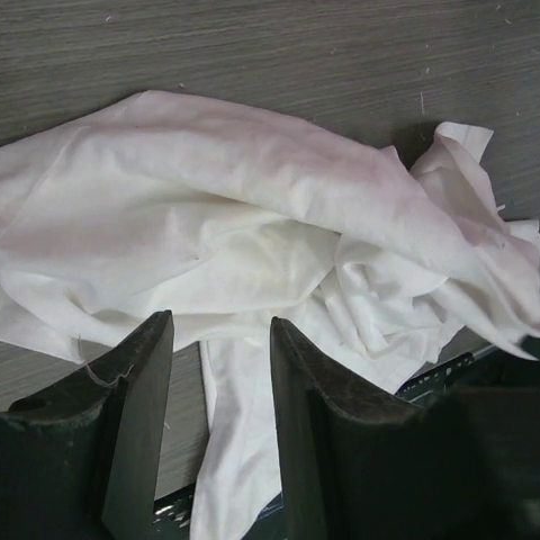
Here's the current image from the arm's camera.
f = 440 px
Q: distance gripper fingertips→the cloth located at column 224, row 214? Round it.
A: I'd put it at 12 cm.
